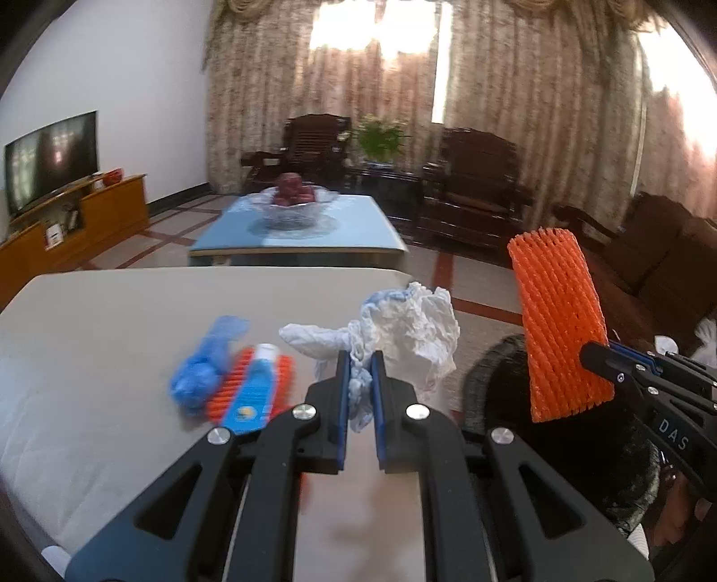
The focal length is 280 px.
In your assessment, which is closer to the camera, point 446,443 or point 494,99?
point 446,443

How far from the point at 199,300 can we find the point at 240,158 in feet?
7.488

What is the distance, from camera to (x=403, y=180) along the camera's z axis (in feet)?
7.174

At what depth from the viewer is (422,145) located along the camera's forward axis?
7.770 feet

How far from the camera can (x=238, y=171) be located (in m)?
3.163

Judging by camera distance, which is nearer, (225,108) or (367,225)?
(367,225)

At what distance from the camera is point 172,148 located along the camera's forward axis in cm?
254.1

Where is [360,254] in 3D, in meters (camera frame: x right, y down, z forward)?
(0.003, -0.101, 0.684)

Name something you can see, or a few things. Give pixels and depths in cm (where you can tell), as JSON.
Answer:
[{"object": "TV", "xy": [49, 161]}, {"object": "glass fruit bowl", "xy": [293, 203]}, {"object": "beige table", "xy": [112, 314]}, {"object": "orange net", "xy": [284, 380]}, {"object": "crumpled white paper tissue", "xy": [408, 326], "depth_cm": 13.6}, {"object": "blue crumpled bag", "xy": [201, 367], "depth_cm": 26.1}]

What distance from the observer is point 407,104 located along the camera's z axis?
86.03 inches

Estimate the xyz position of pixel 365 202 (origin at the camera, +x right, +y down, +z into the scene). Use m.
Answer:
(0.023, -0.368, 1.060)

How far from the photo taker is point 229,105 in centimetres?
269.9

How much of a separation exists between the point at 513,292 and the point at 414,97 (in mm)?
2032

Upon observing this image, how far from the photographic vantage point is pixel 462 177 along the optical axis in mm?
2203

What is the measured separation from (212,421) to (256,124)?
354.3 centimetres

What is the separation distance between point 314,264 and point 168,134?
11.245 ft

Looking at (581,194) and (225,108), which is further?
(225,108)

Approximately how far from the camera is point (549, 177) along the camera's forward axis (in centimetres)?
205.0
